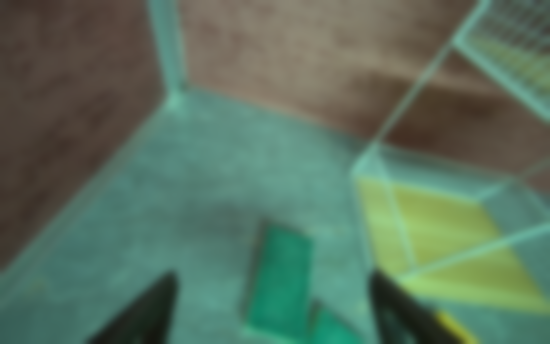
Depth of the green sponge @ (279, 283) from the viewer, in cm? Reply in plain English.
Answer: Maybe 23.9 centimetres.
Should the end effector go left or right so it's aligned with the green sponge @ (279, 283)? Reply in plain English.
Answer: Pretty sure it's right.
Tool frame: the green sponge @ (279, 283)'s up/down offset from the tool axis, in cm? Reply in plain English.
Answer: Shift 13.6 centimetres down to line up.
